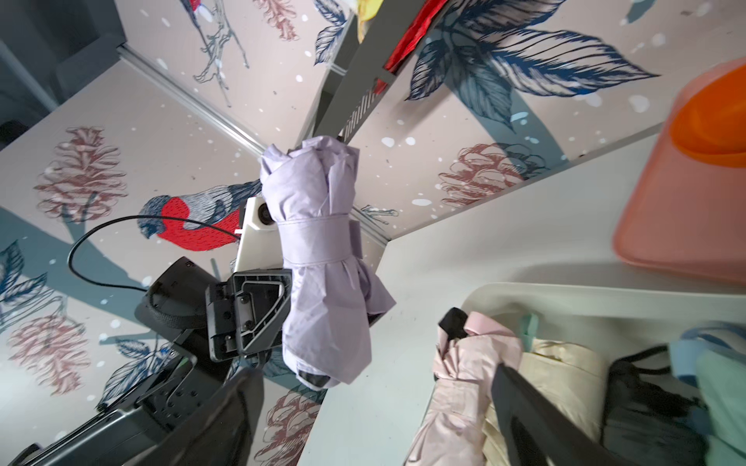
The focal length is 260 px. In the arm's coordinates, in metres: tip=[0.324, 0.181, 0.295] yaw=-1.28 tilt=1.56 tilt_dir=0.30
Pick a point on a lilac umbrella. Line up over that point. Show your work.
Lilac umbrella: at (340, 293)
Spot straight below the gripper: below the image
Offset right in the image ≈ -0.037 m
Offset up in the image ≈ 0.078 m
Image right, in the arm's axes = (cos(yaw), sin(yaw)) = (cos(-1.28), sin(-1.28)) = (0.287, -0.958)
Image up, in the arm's axes = (-sin(yaw), cos(yaw)) = (0.958, 0.287)
Move = offset right × image right + offset up × image up = -0.037 × (0.287, -0.958) + 0.078 × (0.958, 0.287) = (0.064, 0.058) m
New position = tip + move = (0.324, 0.181) + (0.064, 0.058) = (0.388, 0.239) m
Length of the move = √(0.064² + 0.058²) = 0.086 m
Lined up to begin with (within 0.02 m)? 0.086 ≥ 0.02, so no
